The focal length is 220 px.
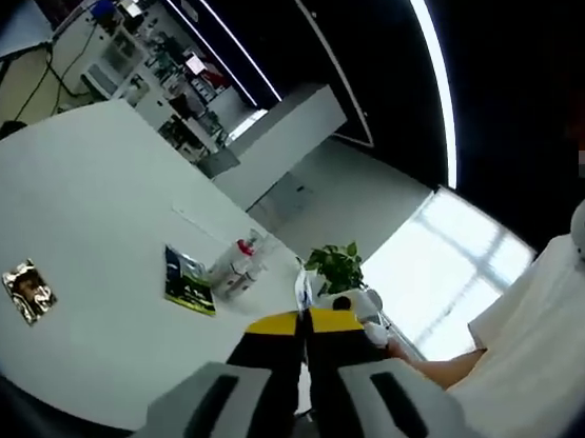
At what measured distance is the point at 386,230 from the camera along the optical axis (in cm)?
271.8

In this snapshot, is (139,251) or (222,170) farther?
(222,170)

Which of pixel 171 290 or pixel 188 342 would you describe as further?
pixel 171 290

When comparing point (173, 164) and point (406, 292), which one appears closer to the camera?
point (173, 164)

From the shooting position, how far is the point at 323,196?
351.9 centimetres

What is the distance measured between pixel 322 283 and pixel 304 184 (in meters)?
2.864

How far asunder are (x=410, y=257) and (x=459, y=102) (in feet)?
6.040

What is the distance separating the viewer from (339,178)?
11.694 feet

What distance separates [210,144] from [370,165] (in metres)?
2.475

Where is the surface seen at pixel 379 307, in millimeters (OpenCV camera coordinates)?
(110, 115, 252)

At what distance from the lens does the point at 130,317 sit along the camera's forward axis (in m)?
0.225

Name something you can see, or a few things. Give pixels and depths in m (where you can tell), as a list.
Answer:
- green-black packet (188, 282): 0.404 m
- gold sachet (28, 292)
- white table (89, 197)
- potted plant (336, 266): 1.123 m
- red cap (244, 247): 0.478 m
- thin white sachet (301, 290)

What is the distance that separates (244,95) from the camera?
16.906 feet

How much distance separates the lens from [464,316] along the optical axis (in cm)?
167.6

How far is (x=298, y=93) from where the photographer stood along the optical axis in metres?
3.093

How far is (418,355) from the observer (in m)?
1.725

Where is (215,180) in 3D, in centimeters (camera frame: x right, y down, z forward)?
(-106.2, -51.8, 290.2)

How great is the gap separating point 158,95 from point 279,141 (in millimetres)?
1777
